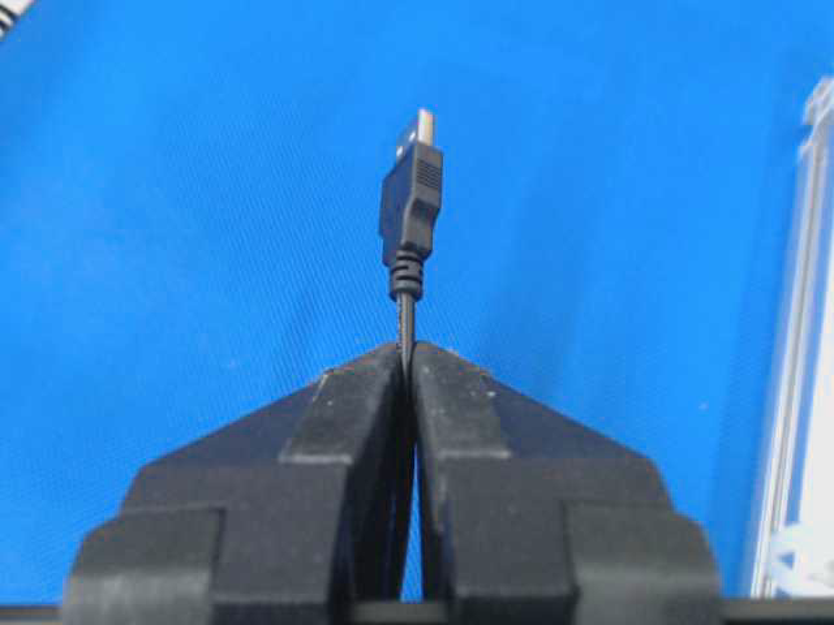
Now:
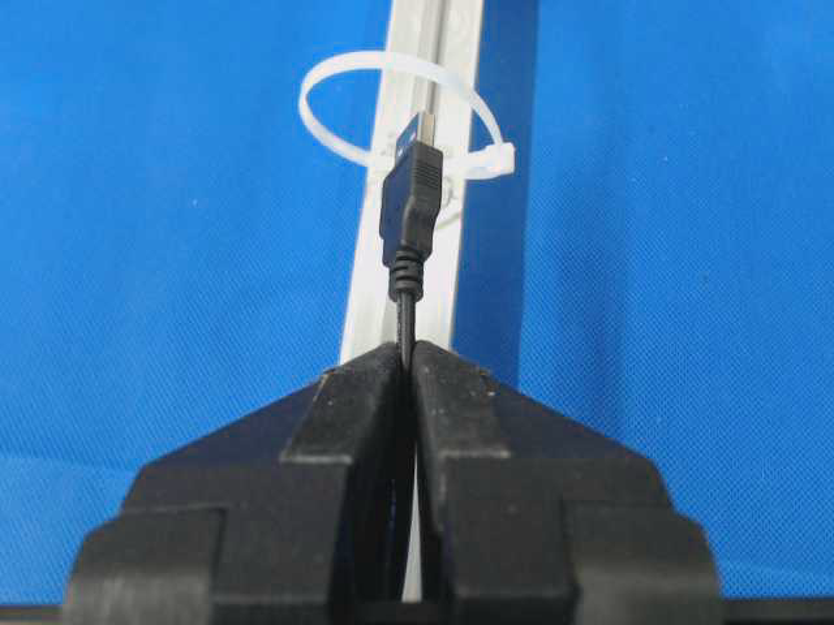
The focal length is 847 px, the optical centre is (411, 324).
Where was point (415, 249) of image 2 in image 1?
moved
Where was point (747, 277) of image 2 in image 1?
out of view
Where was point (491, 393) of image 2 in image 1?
on the gripper
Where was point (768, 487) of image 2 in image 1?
out of view
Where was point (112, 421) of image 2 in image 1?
out of view
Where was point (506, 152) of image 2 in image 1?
out of view
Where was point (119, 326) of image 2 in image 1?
out of view
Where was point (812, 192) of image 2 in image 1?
out of view
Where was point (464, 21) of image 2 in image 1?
out of view
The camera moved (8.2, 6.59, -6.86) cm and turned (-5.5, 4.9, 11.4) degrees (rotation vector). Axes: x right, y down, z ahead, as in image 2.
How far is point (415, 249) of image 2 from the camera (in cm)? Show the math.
Same point in image 1: it moved, so can't triangulate
Estimated depth ≈ 15.1 cm
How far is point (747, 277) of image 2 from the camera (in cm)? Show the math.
Same point in image 1: out of view, so can't triangulate
Estimated depth ≈ 27.2 cm
